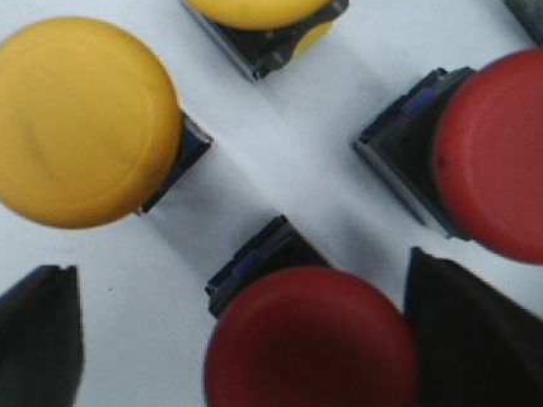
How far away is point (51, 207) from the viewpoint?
0.109 metres

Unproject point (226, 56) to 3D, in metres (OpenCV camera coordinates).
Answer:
(-0.013, -0.043, 0.181)

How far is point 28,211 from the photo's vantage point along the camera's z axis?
109 mm

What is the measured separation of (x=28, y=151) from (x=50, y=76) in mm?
14

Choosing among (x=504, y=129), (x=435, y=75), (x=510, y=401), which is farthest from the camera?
(x=435, y=75)

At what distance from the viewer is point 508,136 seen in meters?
0.111

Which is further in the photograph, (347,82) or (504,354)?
(347,82)

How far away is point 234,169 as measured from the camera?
18.4 cm

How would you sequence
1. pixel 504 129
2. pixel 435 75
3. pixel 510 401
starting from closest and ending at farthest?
pixel 510 401
pixel 504 129
pixel 435 75

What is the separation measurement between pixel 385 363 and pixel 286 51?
0.072 m

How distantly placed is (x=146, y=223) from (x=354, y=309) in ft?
0.294

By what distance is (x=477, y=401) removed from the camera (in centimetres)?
9.7

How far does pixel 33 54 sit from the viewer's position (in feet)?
0.349

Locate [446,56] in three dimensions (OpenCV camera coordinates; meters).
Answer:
(0.052, -0.043, 0.184)

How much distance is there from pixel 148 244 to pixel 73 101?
8.3 centimetres

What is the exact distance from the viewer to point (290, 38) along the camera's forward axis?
14.4cm

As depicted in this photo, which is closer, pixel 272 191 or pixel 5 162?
pixel 5 162

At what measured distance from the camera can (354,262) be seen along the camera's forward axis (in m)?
0.188

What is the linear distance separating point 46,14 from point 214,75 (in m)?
0.053

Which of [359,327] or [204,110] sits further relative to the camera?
[204,110]

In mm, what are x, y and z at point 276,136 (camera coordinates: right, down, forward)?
(2, -20, 184)

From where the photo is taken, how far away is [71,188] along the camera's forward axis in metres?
0.108

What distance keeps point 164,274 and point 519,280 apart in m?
0.105
